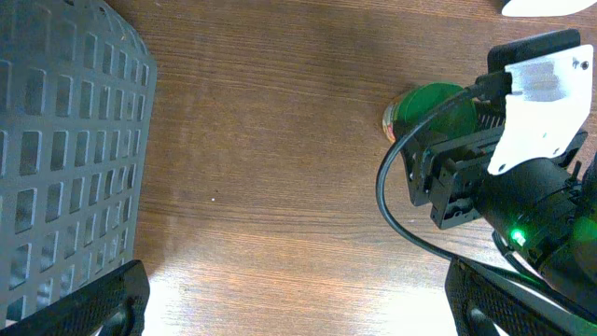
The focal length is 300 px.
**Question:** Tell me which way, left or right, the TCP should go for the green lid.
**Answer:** Right.

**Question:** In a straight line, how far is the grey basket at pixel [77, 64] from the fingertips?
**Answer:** Approximately 8.8 inches.

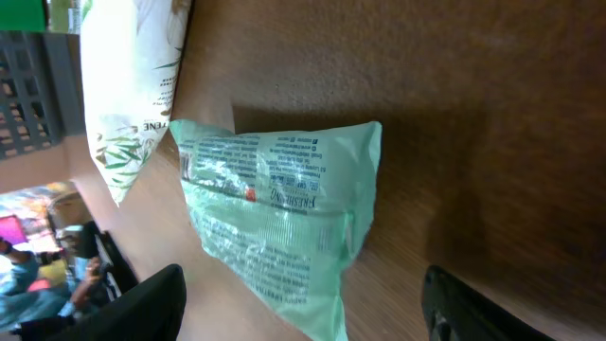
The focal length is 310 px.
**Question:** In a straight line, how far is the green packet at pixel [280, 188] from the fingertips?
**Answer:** Approximately 1.2 inches.

